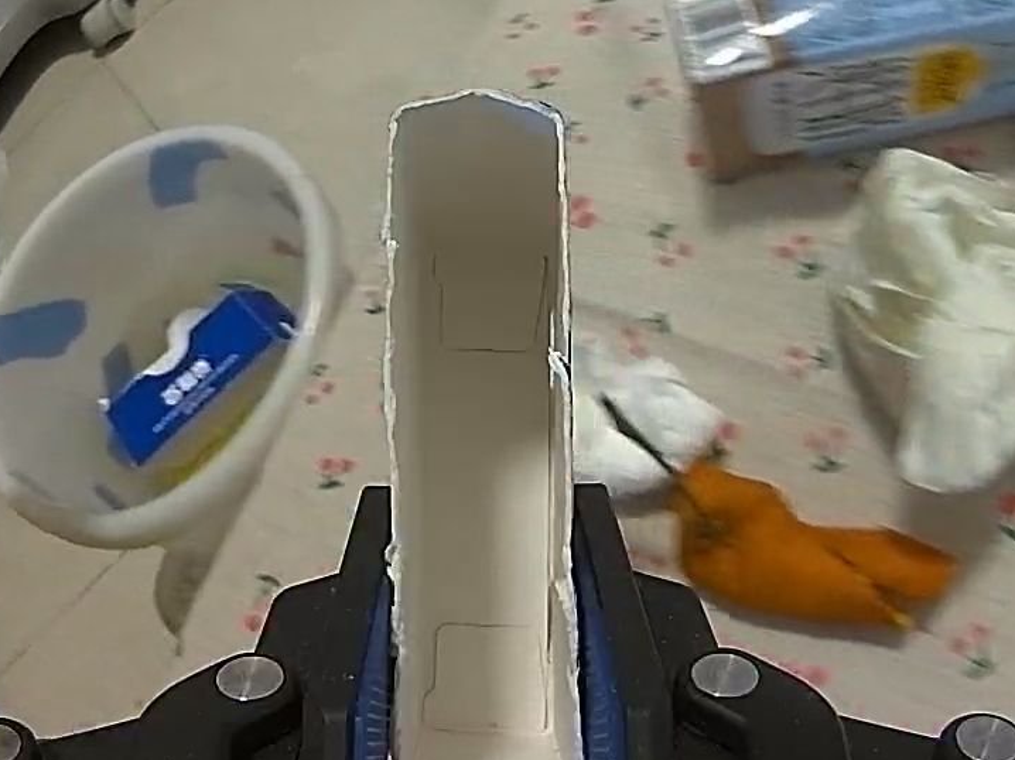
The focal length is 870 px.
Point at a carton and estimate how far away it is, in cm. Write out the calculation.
Position in the image: (477, 168)
Edges: (389, 476), (570, 474)
Apparent span = sqrt((570 - 389)**2 + (476 - 474)**2) = 181 px
Physical span ~ 2.0 cm
Distance from the camera = focal length * physical span / apparent span = 870 * 2.0 / 181 = 9.6 cm
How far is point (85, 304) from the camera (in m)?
0.41
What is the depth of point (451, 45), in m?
0.78
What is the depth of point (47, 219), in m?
0.37
